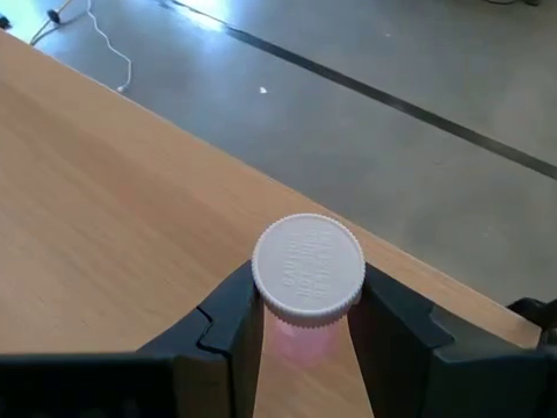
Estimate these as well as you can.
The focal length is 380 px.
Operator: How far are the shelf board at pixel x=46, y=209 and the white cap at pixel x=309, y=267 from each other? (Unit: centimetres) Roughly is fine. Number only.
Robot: 15
